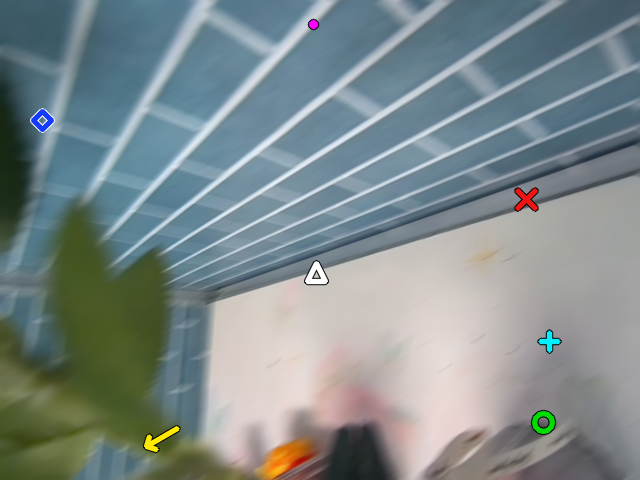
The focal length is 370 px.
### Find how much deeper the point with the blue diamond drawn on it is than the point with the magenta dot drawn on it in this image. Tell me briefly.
My estimate is 80 mm.

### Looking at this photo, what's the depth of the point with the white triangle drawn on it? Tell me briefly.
It's 555 mm away.

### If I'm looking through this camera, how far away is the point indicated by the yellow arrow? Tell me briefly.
104 mm from the camera.

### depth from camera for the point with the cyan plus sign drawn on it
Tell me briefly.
It's about 295 mm away.

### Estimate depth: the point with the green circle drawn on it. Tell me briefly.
Roughly 290 mm.

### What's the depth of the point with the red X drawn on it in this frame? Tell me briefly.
Approximately 331 mm.

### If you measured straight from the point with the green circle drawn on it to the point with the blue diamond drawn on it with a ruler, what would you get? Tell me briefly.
Estimated: 427 mm.

